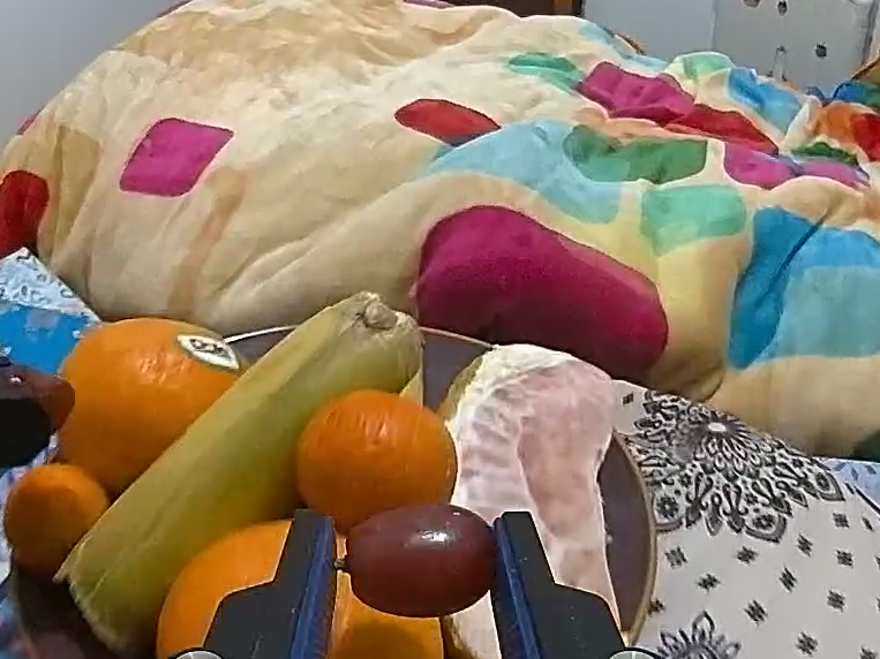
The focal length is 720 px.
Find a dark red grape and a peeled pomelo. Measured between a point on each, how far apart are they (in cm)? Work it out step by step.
Dark red grape: at (422, 558), depth ≈ 11.2 cm
Peeled pomelo: at (531, 413), depth ≈ 19.2 cm
Gap in the image plane ≈ 3.6 cm
Depth gap = 19.2 - 11.2 = 8.0 cm
Straight-line distance = √(gap in the image plane² + depth gap²) = √(3.6² + 8.0²) = 8.8 cm
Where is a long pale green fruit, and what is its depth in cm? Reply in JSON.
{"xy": [224, 475], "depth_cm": 16.8}
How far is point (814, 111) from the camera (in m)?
0.787
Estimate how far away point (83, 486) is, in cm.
18.2
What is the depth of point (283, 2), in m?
0.741
